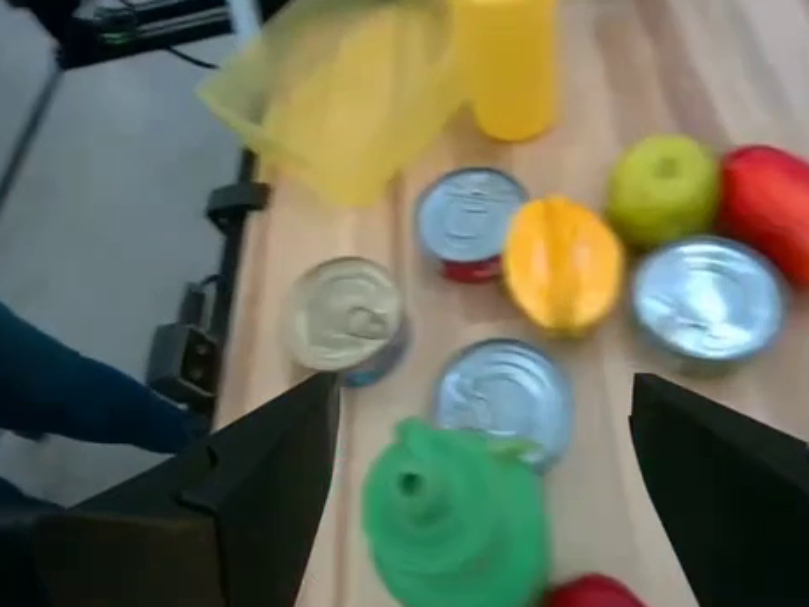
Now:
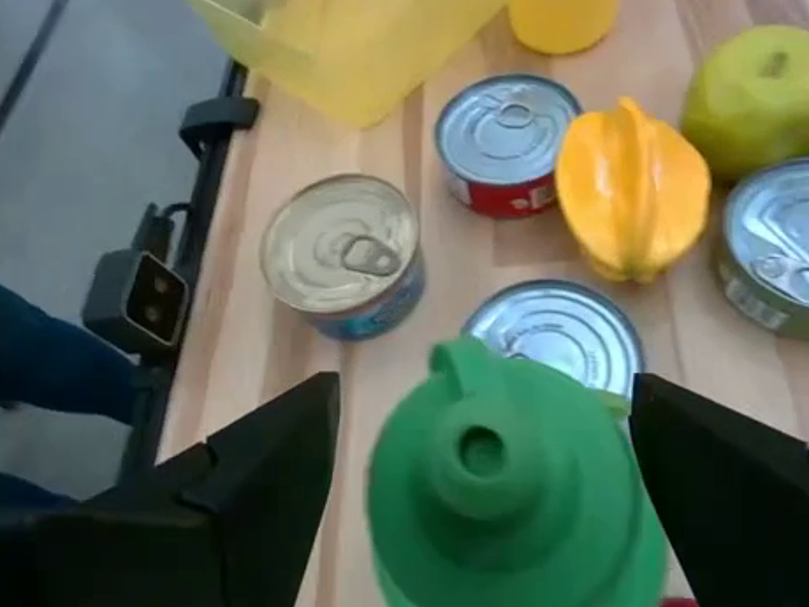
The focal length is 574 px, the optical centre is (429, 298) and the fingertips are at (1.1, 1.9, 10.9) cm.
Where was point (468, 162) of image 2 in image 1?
[439, 242]
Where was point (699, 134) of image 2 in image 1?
[615, 218]
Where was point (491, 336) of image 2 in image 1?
[459, 385]
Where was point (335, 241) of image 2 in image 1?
[337, 311]
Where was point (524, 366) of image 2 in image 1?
[448, 437]
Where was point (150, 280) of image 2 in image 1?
[194, 347]
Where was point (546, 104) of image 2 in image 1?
[500, 192]
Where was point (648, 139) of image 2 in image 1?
[571, 228]
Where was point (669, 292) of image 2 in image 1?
[598, 343]
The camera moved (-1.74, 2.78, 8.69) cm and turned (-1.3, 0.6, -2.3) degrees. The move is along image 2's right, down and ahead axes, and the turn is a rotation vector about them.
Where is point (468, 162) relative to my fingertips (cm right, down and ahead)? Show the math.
In image 1: (439, 242)
Lens distortion: small
Corrected for the turn = (439, 242) rotated by (1.3, -0.6, 2.3) degrees = (436, 229)
Shift in y = 229 - 162 = 67 px
Pixels from centre = 229 - 298 = -69 px
Depth = (focal length × move down - pixels from centre × move ahead) / shift = (574 × 2.78 - (-69) × 8.69) / 67 = (1595.72 - (-599.61)) / 67 = 2195.33 / 67 = 32.8 cm
Right of the camera = (x - centre x) × depth / focal length = (468 - 429) × 32.8 / 574 = 2.2 cm
Down from the camera = (y - centre y) × depth / focal length = (162 - 298) × 32.8 / 574 = -7.8 cm
Offset = (right, down, depth) - fingertips = (2.2, -7.8, 32.8) - (1.1, 1.9, 10.9) = (1.1, -9.7, 21.9) cm
Between the fingers? no
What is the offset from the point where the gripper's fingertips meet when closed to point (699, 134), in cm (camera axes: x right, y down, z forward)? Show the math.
In image 1: (615, 218)
Lens distortion: small
Corrected for the turn = (615, 218) rotated by (1.3, -0.6, 2.3) degrees = (612, 212)
Shift in x = 612 - 699 = -87 px
Pixels from centre = 612 - 429 = 183 px
Depth = (focal length × move right - pixels from centre × move ahead) / shift = (574 × (-1.74) - 183 × 8.69) / (-87) = (-998.76 - 1590.27) / (-87) = -2589.03 / (-87) = 29.8 cm
Right of the camera = (x - centre x) × depth / focal length = (699 - 429) × 29.8 / 574 = 14.0 cm
Down from the camera = (y - centre y) × depth / focal length = (134 - 298) × 29.8 / 574 = -8.5 cm
Offset = (right, down, depth) - fingertips = (14.0, -8.5, 29.8) - (1.1, 1.9, 10.9) = (12.9, -10.4, 18.9) cm
Between the fingers? no
